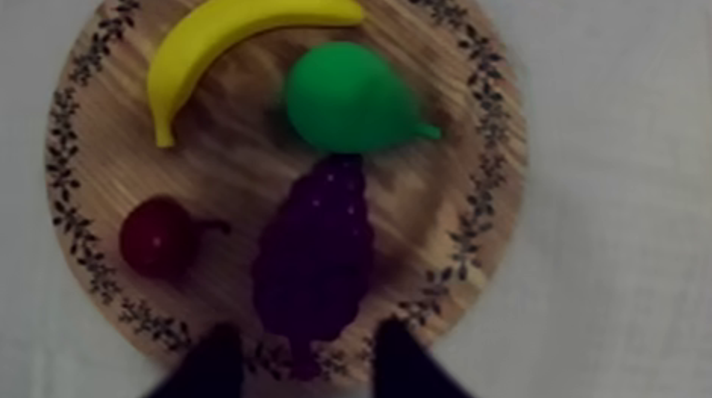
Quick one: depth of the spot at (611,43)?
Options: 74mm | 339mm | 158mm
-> 339mm
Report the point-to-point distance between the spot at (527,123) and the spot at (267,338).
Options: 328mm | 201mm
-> 201mm
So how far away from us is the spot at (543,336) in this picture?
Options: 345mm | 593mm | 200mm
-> 345mm
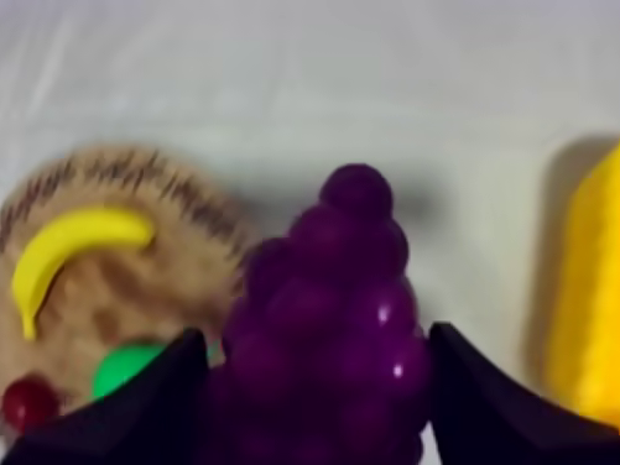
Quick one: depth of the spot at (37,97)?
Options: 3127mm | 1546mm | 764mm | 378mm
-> 378mm
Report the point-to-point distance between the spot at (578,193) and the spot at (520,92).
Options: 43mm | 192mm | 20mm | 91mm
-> 91mm
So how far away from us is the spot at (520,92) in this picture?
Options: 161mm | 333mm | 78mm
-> 333mm
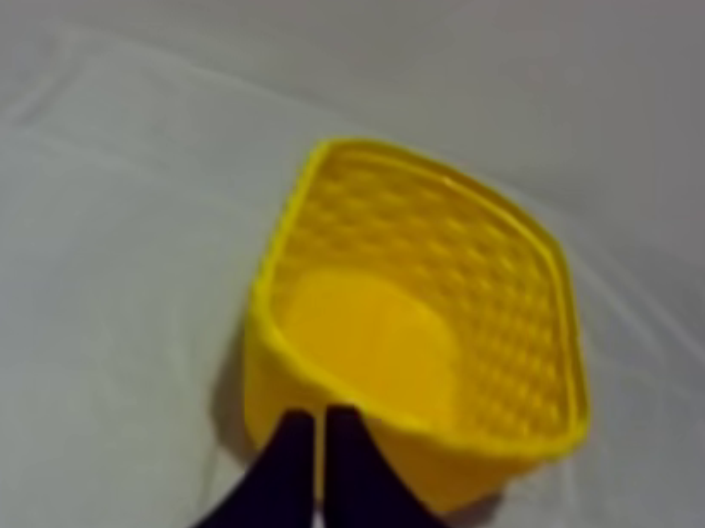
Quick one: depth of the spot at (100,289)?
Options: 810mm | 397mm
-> 397mm
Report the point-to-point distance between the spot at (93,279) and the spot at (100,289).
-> 10mm
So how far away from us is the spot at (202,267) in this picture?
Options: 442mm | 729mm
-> 442mm
